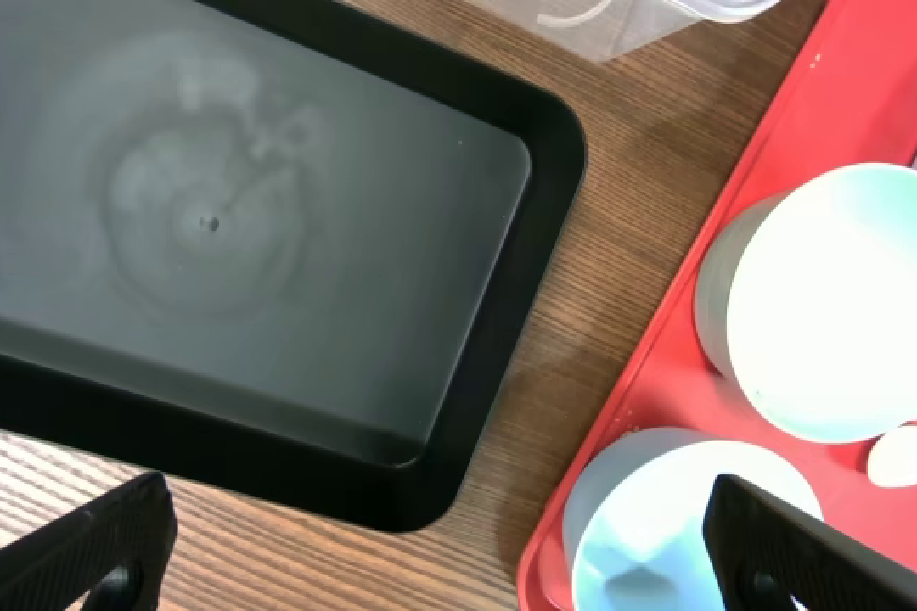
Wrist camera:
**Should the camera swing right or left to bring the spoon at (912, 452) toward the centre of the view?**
right

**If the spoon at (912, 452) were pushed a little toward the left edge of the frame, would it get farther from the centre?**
no

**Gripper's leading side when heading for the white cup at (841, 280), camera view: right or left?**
right

